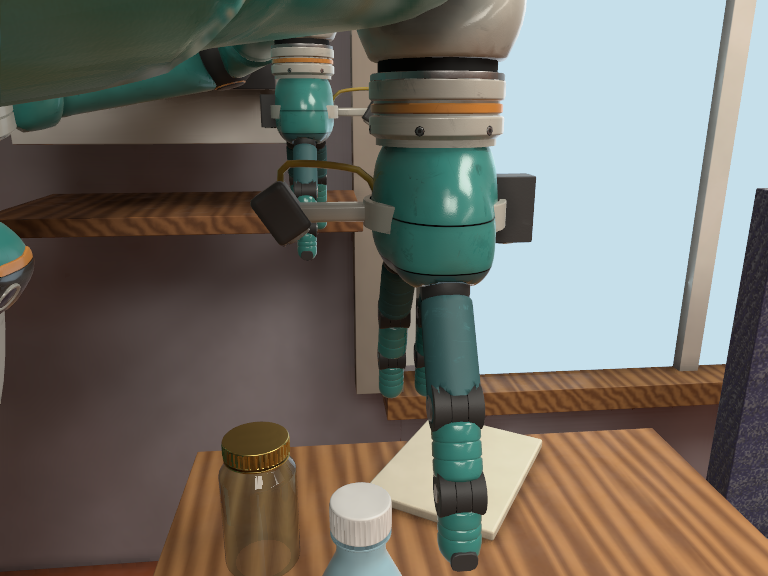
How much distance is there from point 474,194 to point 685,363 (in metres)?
1.484

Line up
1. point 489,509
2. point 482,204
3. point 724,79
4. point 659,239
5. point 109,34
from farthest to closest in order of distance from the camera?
1. point 659,239
2. point 724,79
3. point 489,509
4. point 482,204
5. point 109,34

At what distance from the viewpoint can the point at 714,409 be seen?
1.651m

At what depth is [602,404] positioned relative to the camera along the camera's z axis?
1450mm

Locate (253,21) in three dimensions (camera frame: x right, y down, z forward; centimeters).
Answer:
(-2.1, -4.2, 9.6)

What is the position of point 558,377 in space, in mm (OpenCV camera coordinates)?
(428, 220, 1490)

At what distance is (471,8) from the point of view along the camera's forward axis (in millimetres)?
232

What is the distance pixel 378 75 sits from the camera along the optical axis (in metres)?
0.252

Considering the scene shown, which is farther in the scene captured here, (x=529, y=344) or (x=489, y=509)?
(x=529, y=344)

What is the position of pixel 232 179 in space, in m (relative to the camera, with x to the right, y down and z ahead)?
(-0.338, -0.242, 1.353)

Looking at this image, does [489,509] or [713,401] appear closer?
[489,509]

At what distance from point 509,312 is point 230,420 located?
2.430 ft

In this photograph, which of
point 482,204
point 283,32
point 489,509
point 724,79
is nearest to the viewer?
point 283,32

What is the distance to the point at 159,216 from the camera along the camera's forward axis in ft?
3.131

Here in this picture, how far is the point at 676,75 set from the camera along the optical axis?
1.346 meters

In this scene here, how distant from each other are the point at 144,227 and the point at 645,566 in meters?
0.812

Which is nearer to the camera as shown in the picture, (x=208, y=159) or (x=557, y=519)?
(x=557, y=519)

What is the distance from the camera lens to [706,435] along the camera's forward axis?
1.672 metres

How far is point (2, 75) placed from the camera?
64 millimetres

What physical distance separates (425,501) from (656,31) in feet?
3.827

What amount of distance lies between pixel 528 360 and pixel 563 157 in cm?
49.7

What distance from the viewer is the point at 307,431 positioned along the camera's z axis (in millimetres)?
1547

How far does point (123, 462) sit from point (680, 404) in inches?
54.38
